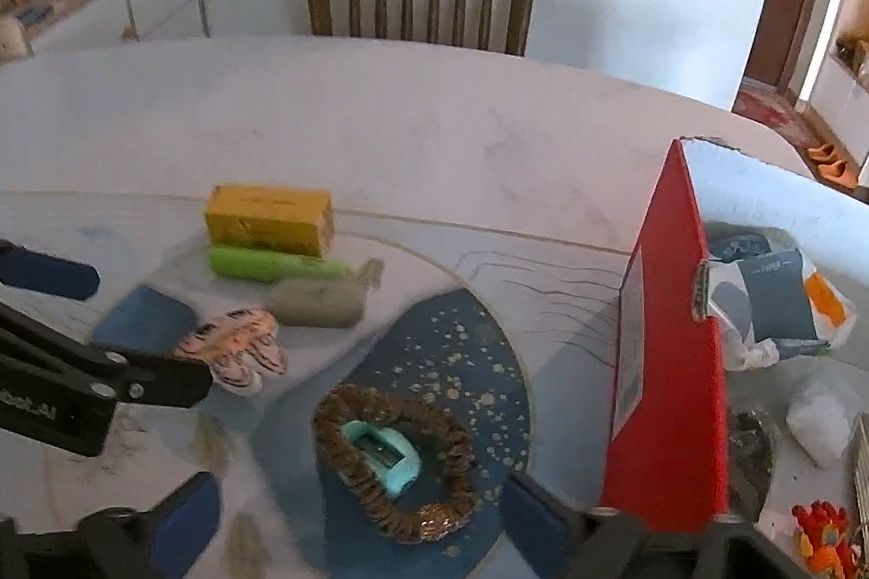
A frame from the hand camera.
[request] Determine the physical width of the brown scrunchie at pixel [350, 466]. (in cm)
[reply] It measures about 7.5 cm.
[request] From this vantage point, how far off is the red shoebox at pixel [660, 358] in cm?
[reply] Somewhere near 19.6 cm.
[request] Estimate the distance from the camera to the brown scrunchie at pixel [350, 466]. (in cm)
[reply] I'd say 20.8 cm.
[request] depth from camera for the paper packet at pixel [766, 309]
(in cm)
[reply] Its depth is about 21.5 cm.
